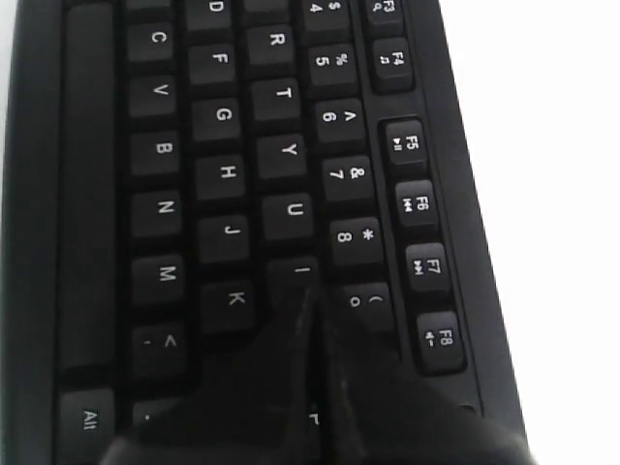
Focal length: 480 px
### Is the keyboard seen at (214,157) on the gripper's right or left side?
Left, judging by the image.

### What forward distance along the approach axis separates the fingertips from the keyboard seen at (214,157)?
That'd be 4.2 cm.

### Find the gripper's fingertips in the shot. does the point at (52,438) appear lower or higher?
The point at (52,438) is lower in the shot.

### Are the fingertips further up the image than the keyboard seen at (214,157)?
No.

